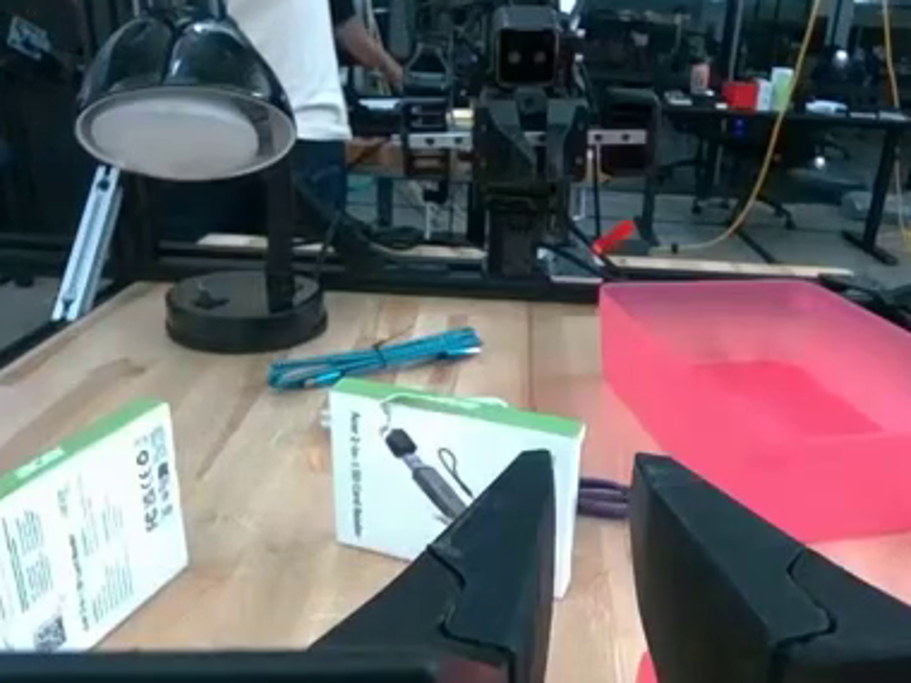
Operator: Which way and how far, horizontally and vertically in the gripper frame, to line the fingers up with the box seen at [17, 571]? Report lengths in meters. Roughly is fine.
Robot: In the gripper's frame, pointing the fingers straight at the box seen at [17, 571] calls for a shift of 0.19 meters left and 0.11 meters down.
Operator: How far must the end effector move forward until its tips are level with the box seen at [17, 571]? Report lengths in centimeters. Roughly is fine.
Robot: For the fingertips to be even with the box seen at [17, 571], the arm must advance 13 centimeters.
